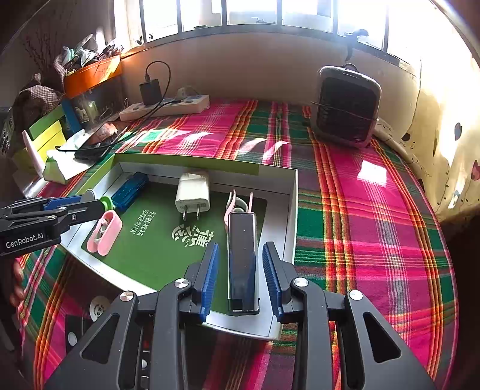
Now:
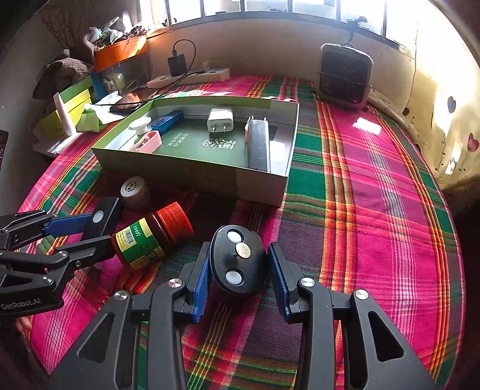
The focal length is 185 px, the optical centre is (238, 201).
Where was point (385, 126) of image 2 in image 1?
[390, 167]
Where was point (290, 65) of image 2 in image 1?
[279, 89]
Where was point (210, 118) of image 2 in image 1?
[179, 195]
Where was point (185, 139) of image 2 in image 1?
[151, 223]
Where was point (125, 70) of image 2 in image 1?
[98, 97]
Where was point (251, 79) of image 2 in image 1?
[233, 109]
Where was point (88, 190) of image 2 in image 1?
[57, 278]
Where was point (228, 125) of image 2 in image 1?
[203, 205]
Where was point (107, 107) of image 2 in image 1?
[71, 153]
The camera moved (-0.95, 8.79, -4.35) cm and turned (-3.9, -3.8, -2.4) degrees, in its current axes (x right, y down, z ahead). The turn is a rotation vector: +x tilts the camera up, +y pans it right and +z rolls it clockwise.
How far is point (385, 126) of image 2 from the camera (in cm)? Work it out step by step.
In image 1: (390, 167)
Lens distortion: too large to triangulate
Depth ≈ 26.2 cm
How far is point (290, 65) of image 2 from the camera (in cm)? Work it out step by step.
In image 1: (279, 89)
Lens distortion: too large to triangulate
Depth ≈ 42.1 cm
